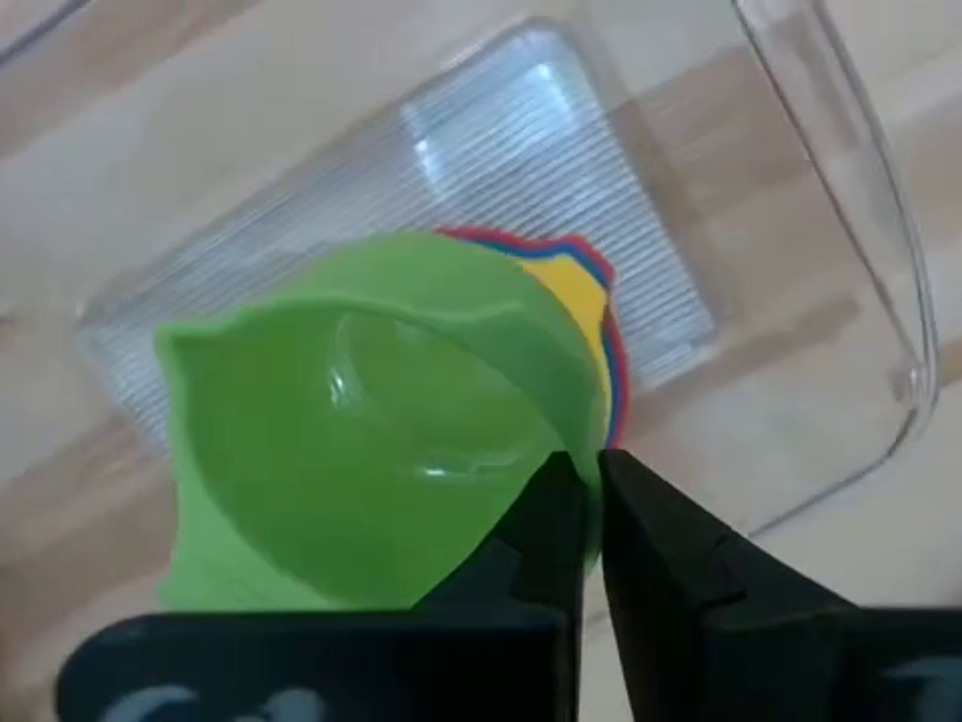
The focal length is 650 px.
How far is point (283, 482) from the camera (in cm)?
13.0
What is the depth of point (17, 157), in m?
0.228
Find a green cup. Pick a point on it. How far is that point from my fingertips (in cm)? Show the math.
Where the fingertips would meet: at (589, 481), depth ≈ 11.0 cm
Green cup: at (387, 390), depth ≈ 14.0 cm
Ahead = object depth - fingertip depth = 14.0 - 11.0 = 3.0 cm
Right of the fingertips ≈ -4.1 cm
Down from the fingertips ≈ -1.4 cm
Straight-line distance = √(ahead² + right² + down²) = √(3.0² + (-4.1)² + (-1.4)²) = 5.3 cm
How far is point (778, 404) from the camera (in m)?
0.227
